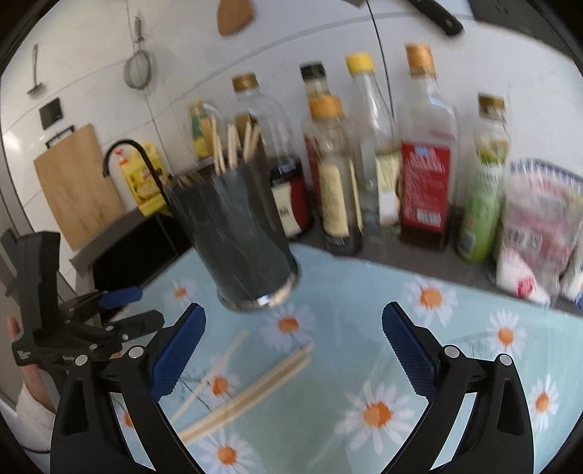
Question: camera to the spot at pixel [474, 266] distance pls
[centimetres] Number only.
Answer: 21.5

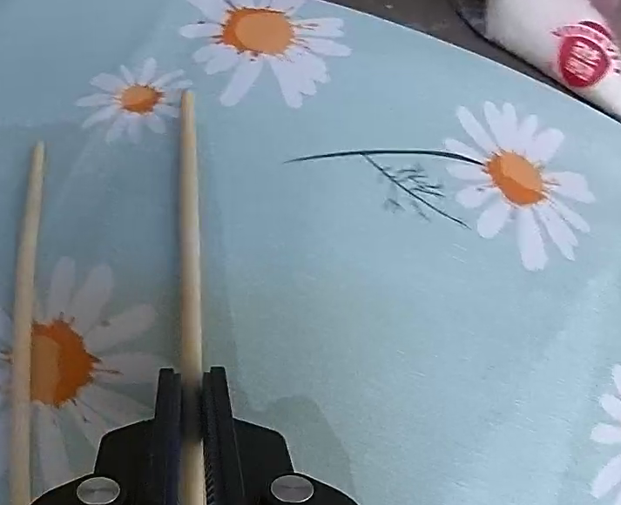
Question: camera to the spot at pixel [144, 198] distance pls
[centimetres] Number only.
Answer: 15.0

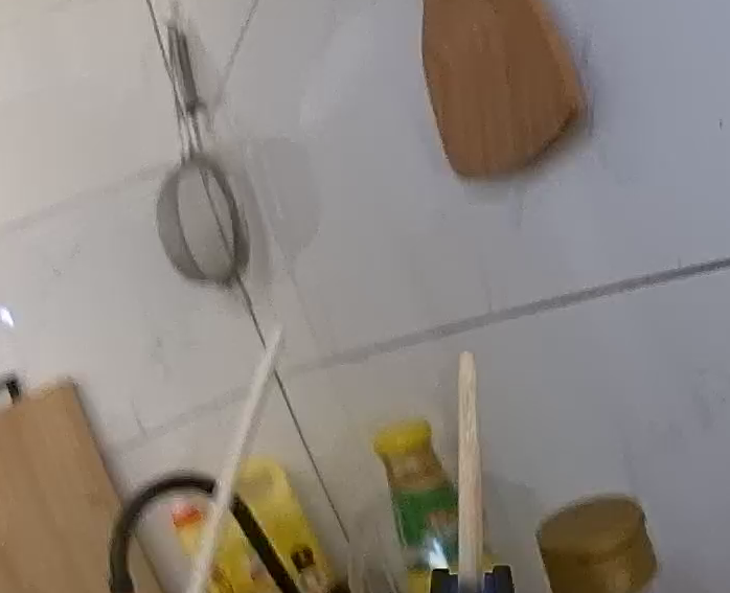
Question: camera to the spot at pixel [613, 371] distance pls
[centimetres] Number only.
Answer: 26.5

